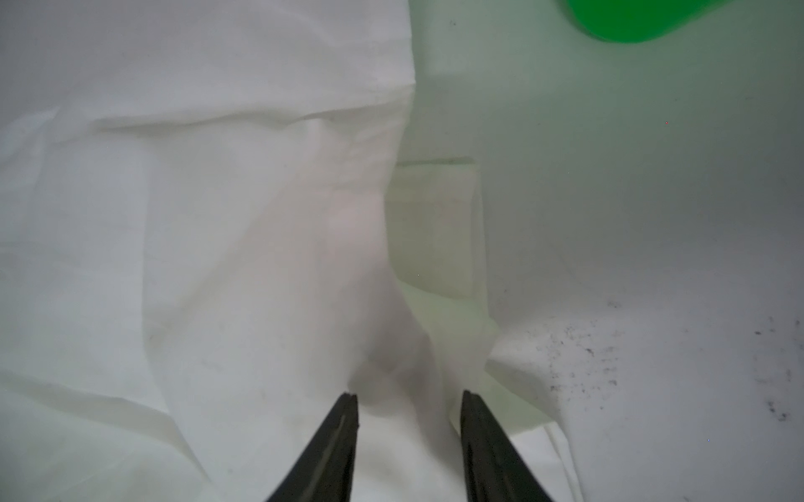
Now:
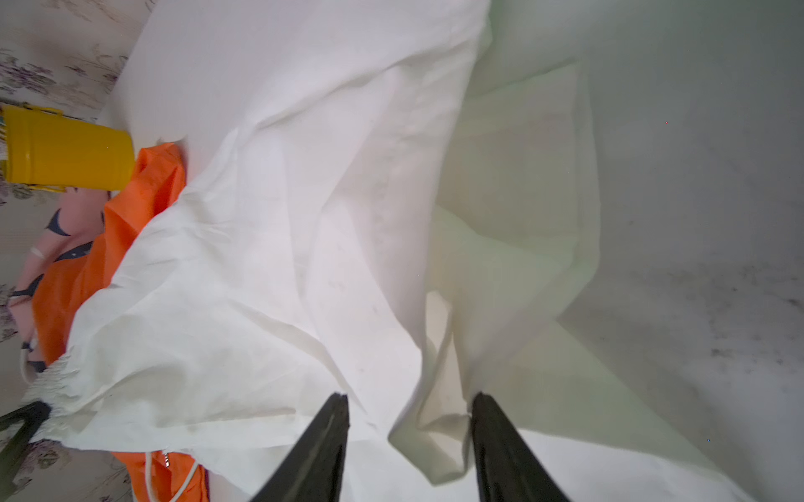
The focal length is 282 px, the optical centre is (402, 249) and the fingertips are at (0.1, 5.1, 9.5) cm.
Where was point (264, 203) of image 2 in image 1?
[98, 228]
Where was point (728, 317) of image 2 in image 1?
[559, 362]
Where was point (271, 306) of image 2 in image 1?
[82, 375]
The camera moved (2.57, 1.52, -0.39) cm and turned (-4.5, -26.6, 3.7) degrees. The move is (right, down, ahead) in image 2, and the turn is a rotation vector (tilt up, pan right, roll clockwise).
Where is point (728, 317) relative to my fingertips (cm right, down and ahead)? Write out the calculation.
Same point in image 1: (559, 362)
Lens distortion: small
Corrected for the turn = (559, 362) rotated by (4.5, 26.6, -3.7) degrees = (814, 369)
Parallax in x = 814 - 728 = 86 px
Pixels from centre = 814 - 402 = 412 px
Depth = (focal length × move right - pixels from centre × move ahead) / parallax = (282 × 2.57 - 412 × (-0.39)) / 86 = (724.74 - (-160.68)) / 86 = 885.42 / 86 = 10.3 cm
Right of the camera ≈ 12.0 cm
Down from the camera ≈ 2.3 cm
Offset = (right, down, depth) - fingertips = (12.0, 2.3, 10.3) - (0.1, 5.1, 9.5) = (11.9, -2.8, 0.8) cm
Between the fingers? no
